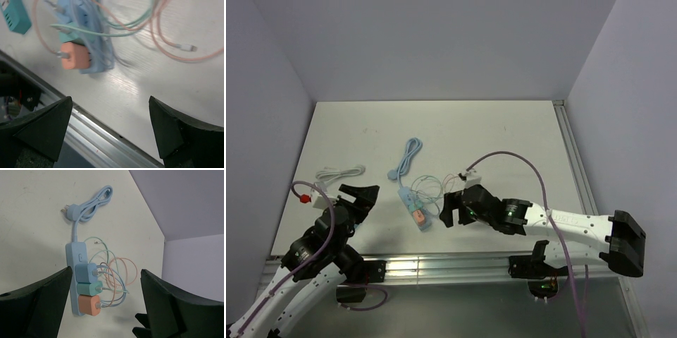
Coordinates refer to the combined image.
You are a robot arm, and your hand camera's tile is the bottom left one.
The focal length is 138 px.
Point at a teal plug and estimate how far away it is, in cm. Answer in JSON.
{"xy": [89, 288], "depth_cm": 28.6}
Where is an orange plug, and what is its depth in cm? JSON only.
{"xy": [90, 305], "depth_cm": 29.1}
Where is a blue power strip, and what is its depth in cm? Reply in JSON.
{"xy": [74, 254], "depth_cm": 31.3}
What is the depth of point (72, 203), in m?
0.35
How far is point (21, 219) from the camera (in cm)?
25.5
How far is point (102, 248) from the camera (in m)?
0.43
